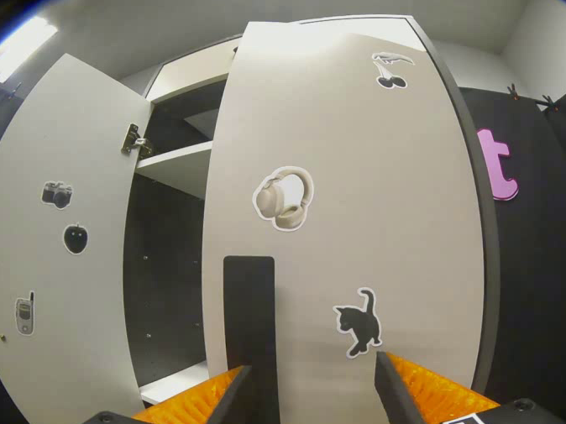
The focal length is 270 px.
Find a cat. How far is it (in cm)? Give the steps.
Pixel: (356, 321)
Edges: (336, 326), (378, 319)
Size in pixels = sqrt((378 - 336)**2 + (326 - 319)**2) = 43 px
True size ~ 3.6 cm
Distance = focal length * true size / size in pixels = 270 * 3.6 / 43 = 22.6 cm
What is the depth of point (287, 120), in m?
0.257
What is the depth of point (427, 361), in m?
0.203
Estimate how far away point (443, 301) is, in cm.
20.8
